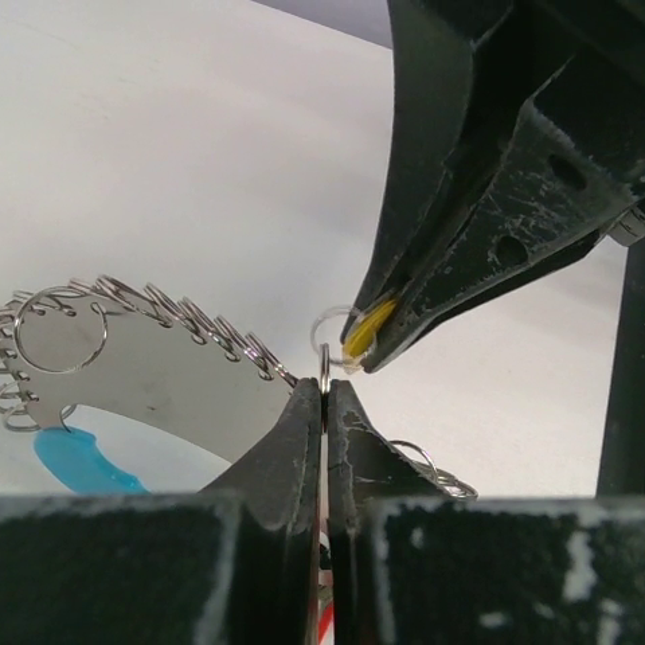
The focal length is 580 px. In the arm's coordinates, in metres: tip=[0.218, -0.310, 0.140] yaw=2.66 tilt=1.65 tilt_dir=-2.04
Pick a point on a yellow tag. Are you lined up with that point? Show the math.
Yellow tag: pixel (359, 341)
Where the gripper would land if lowered vertically: (280, 582)
Error right in the image ≈ 0.011 m
Error up in the image ≈ 0.025 m
Image right, in the arm's axes = (cos(yaw), sin(yaw)) = (cos(2.66), sin(2.66)) = (-0.886, 0.463)
Image up, in the arm's axes = (-sin(yaw), cos(yaw)) = (-0.463, -0.886)
Move = error right × image right + error up × image up = 0.011 × (-0.886, 0.463) + 0.025 × (-0.463, -0.886) = (-0.021, -0.017) m
New position = tip + move = (0.218, -0.310) + (-0.021, -0.017) = (0.197, -0.327) m
Length of the move = √((-0.021)² + (-0.017)²) = 0.027 m
Lined up (within 0.02 m)? 0.027 ≥ 0.02, so no
